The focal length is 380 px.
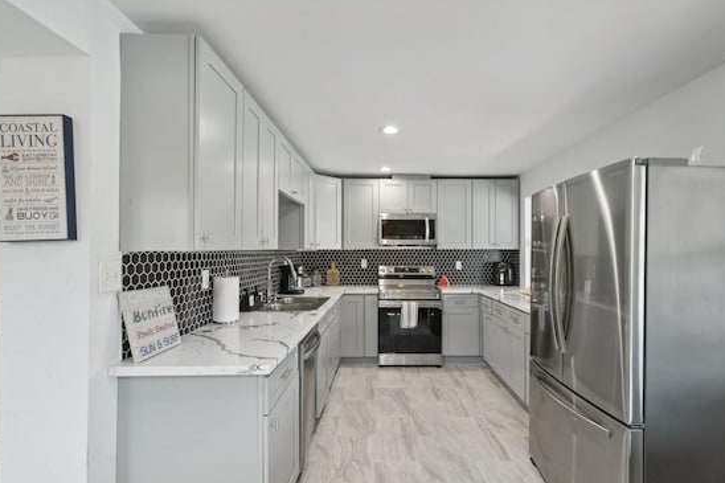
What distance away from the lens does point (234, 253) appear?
3.04 m

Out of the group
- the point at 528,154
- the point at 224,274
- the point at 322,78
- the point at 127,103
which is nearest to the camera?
the point at 127,103

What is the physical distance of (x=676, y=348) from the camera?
145 centimetres

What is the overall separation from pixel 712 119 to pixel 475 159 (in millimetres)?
2162

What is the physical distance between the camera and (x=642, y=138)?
99.1 inches

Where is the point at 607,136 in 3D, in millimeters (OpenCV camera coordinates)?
(1947, -826, 2899)

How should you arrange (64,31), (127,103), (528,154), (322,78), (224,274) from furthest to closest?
(528,154), (224,274), (322,78), (127,103), (64,31)

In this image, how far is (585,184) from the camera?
68.9 inches

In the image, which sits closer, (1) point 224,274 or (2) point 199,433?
(2) point 199,433

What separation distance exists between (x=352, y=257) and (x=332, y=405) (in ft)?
7.38

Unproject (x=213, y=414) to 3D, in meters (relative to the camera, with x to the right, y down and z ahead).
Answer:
(-0.61, 0.72, 1.59)

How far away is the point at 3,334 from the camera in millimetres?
1486

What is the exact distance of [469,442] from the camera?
2685 mm

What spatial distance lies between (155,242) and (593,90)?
8.42 feet

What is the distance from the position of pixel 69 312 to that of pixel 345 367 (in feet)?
11.2

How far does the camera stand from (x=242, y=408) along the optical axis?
1.60 meters

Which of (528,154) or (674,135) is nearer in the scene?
(674,135)

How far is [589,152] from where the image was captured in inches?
125

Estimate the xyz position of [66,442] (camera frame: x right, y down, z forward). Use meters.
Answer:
(-1.10, 0.75, 1.47)

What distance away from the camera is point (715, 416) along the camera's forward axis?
1.44 meters

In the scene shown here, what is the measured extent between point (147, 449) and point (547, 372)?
201 cm

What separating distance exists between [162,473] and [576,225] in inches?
85.0

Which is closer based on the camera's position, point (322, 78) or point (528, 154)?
point (322, 78)
